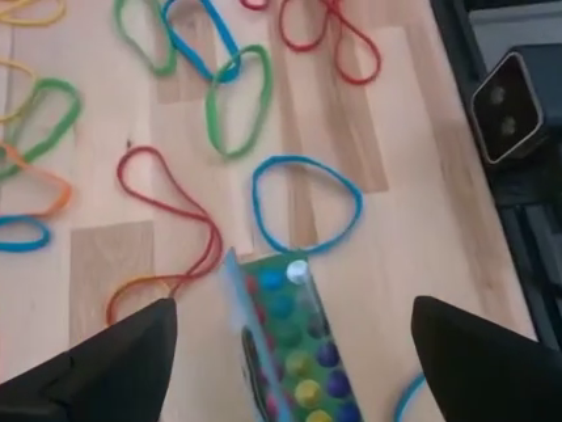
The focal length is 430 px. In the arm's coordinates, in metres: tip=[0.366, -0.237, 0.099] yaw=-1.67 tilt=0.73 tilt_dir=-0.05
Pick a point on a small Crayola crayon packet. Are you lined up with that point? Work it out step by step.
Small Crayola crayon packet: at (290, 380)
Spot straight below the gripper: (299, 319)
Error right in the picture ≈ -0.002 m
Error up in the picture ≈ -0.016 m
Picture right, in the arm's axes = (cos(yaw), sin(yaw)) = (cos(-1.67), sin(-1.67)) = (-0.099, -0.995)
Picture up, in the arm's axes = (-sin(yaw), cos(yaw)) = (0.995, -0.099)
Move = error right · picture right + error up · picture up = -0.002 · (-0.099, -0.995) + (-0.016) · (0.995, -0.099) = (-0.016, 0.004) m
Goal = tip + move = (0.366, -0.237) + (-0.016, 0.004) = (0.350, -0.233) m
Distance to move = √((-0.016)² + 0.004²) = 0.016 m
Lined up (within 0.02 m)? 0.016 < 0.02, so yes
